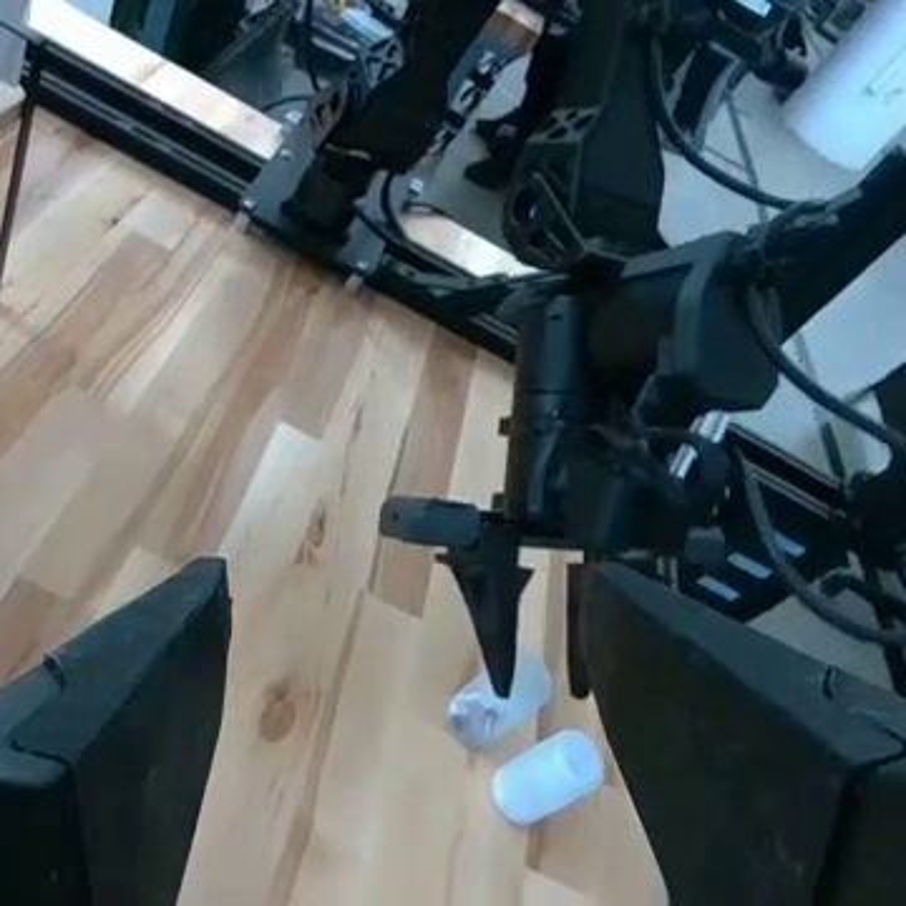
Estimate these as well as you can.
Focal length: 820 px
**Question:** If I'm the end effector, what's the offset to the white cap at pixel (552, 776) from my fingertips in cm?
**Answer:** Right 9.4 cm, then down 24.0 cm, then forward 24.1 cm.

